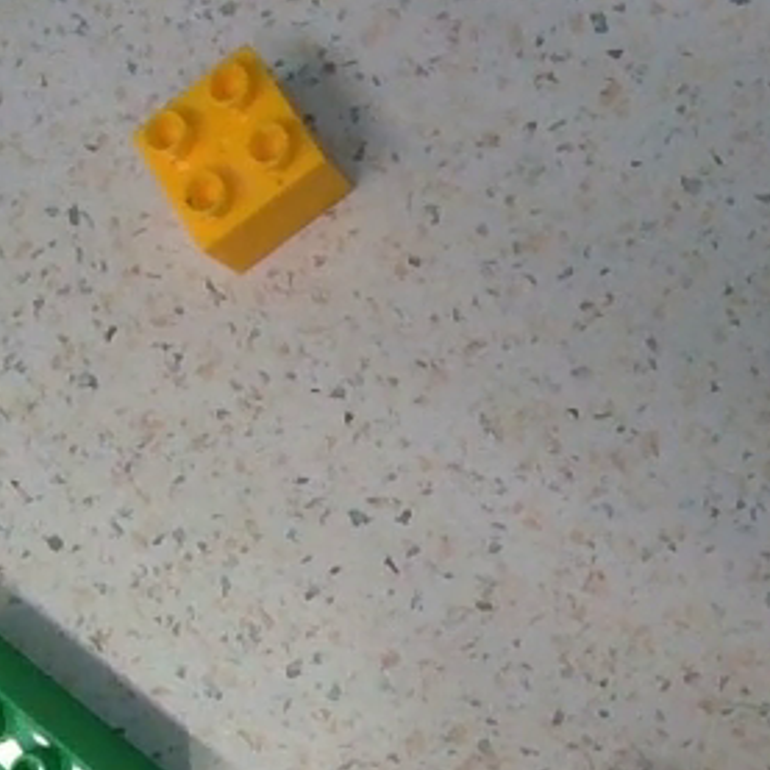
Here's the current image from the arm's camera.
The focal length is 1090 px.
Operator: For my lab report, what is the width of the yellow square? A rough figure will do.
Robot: roughly 3 cm
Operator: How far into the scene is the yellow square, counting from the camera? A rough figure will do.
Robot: It's 22 cm away.
